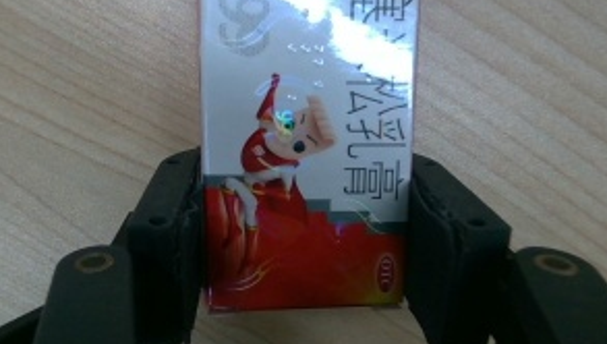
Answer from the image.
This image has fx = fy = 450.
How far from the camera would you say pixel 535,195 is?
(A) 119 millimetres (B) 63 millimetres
(A)
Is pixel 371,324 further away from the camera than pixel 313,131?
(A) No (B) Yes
(B)
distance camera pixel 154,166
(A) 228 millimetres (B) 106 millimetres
(B)
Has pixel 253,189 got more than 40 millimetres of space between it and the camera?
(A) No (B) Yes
(B)
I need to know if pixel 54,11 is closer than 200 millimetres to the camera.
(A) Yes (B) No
(A)
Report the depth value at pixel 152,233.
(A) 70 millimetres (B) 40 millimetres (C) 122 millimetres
(A)
